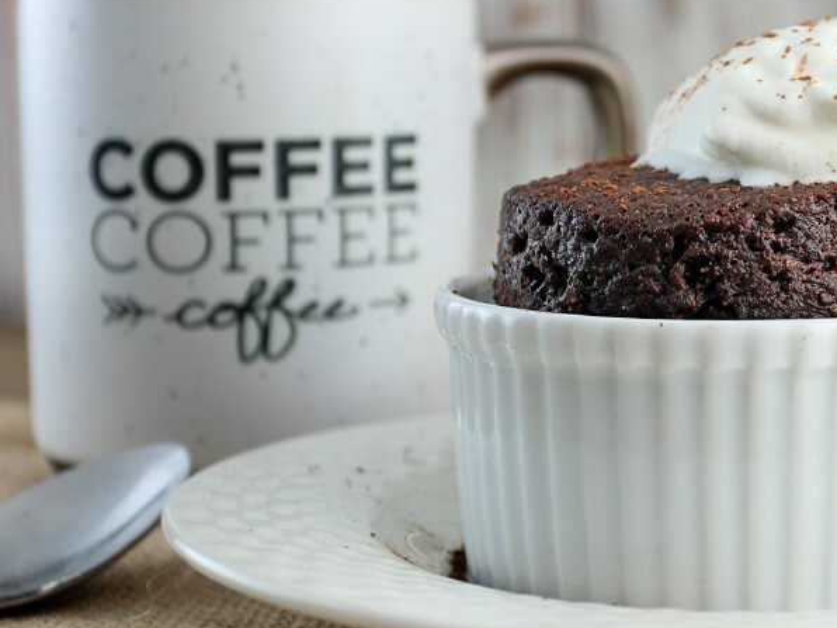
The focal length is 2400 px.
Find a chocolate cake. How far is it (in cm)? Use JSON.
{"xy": [729, 247], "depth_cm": 34.1}
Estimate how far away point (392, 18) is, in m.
0.456
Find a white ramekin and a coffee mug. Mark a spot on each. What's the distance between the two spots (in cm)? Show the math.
White ramekin: pixel (750, 448), depth ≈ 33.8 cm
Coffee mug: pixel (250, 205), depth ≈ 44.2 cm
Offset in the image plane ≈ 9.5 cm
Depth offset = 44.2 - 33.8 = 10.4 cm
Distance = sqrt(offset in the image plane^2 + depth offset^2) = sqrt(9.5^2 + 10.4^2) = 14.1 cm
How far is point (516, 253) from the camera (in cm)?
36.4
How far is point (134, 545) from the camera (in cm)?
39.3
